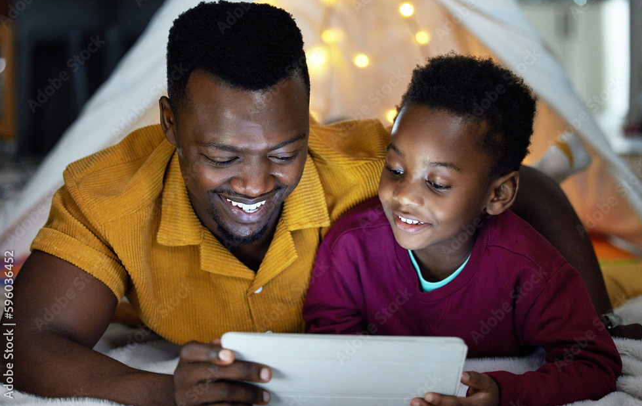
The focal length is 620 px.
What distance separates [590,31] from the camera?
510cm

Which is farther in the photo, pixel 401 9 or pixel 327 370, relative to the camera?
pixel 401 9

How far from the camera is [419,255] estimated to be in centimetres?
116

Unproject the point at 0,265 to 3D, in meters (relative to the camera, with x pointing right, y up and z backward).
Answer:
(-0.97, -0.19, -1.88)

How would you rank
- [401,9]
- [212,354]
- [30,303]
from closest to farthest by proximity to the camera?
[212,354]
[30,303]
[401,9]

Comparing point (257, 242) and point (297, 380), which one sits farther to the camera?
point (257, 242)

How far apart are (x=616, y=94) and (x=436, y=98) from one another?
5.18 meters

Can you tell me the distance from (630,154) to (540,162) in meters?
2.14

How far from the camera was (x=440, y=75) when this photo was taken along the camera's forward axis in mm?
1074

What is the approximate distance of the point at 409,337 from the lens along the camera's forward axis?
2.64 feet

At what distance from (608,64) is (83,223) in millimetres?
5058

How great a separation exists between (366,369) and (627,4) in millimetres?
4762

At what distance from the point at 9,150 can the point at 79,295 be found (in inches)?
134

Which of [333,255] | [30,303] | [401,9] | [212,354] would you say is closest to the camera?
[212,354]

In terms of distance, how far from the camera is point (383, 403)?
2.95 ft

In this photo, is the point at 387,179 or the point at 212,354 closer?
the point at 212,354

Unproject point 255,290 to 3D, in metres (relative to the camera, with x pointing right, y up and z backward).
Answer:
(-0.12, -0.16, -1.15)

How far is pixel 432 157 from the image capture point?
1.02 meters

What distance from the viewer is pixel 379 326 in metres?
1.19

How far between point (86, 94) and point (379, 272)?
300 centimetres

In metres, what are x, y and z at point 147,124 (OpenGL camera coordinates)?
(-0.45, 0.20, -1.62)

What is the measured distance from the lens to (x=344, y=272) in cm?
115

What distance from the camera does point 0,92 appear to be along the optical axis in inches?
155
